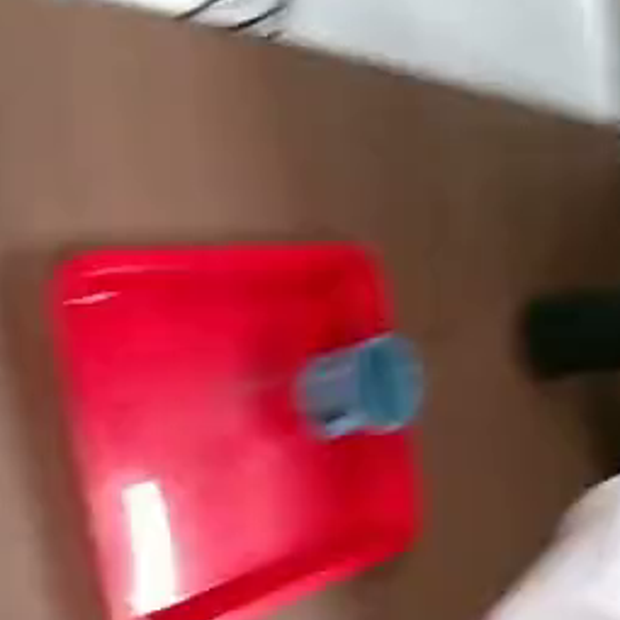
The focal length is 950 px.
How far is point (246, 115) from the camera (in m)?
0.75
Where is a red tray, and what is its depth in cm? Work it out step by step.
Position in the image: (224, 509)
Opposite edges: (210, 249), (269, 609)
Size in pixels = √((269 - 210)² + (609 - 249)²) = 365 px
True size ≈ 26.1 cm
Distance from the camera = focal length · true size / size in pixels = 950 · 26.1 / 365 = 67.9 cm
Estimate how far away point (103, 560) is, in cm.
59.0
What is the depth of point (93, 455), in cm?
58.9
